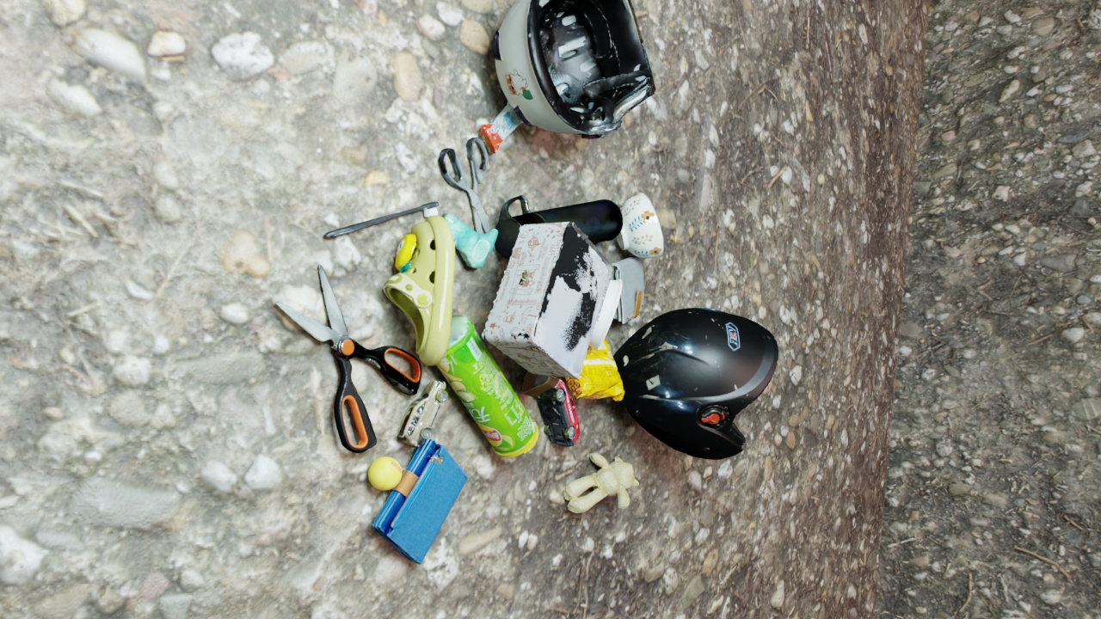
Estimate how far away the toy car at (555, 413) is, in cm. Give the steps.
Edge pixels: (556, 382), (574, 444)
True span across the view ~ 10.0 cm
Span in pixels = sqrt((574 - 556)**2 + (444 - 382)**2) = 65 px
Focal length ~ 790 px
Distance from the camera = focal length * true span / span in pixels = 790 * 10.0 / 65 = 121.5 cm
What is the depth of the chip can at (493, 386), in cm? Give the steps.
Edge pixels: (452, 318), (533, 447)
True span across the view ~ 20.6 cm
Span in pixels = sqrt((533 - 452)**2 + (447 - 318)**2) = 152 px
Distance from the camera = focal length * true span / span in pixels = 790 * 20.6 / 152 = 107.1 cm
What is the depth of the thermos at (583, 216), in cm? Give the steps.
Edge pixels: (496, 229), (620, 210)
True span across the view ~ 18.9 cm
Span in pixels = sqrt((620 - 496)**2 + (229 - 210)**2) = 125 px
Distance from the camera = focal length * true span / span in pixels = 790 * 18.9 / 125 = 119.4 cm
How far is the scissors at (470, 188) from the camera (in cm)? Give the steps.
Edge pixels: (466, 141), (490, 250)
True span across the view ~ 15.2 cm
Span in pixels = sqrt((490 - 466)**2 + (250 - 141)**2) = 112 px
Distance from the camera = focal length * true span / span in pixels = 790 * 15.2 / 112 = 107.2 cm
